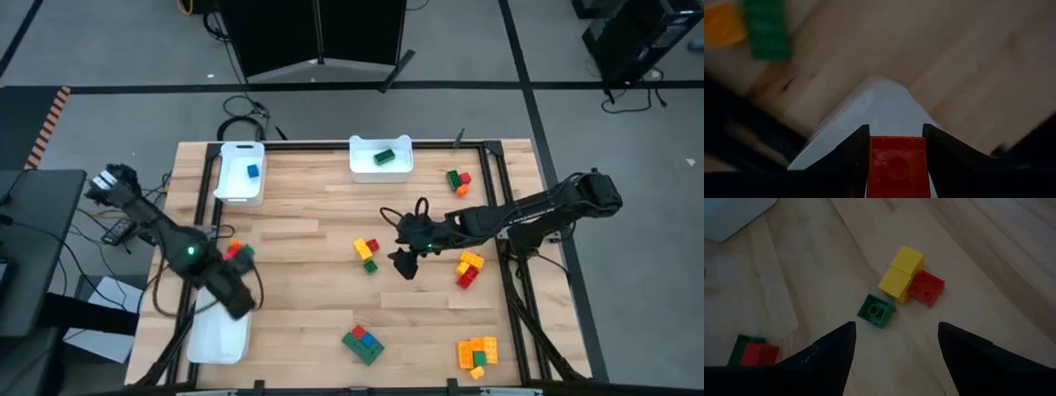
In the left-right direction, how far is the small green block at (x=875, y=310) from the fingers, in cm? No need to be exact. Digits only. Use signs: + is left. 2
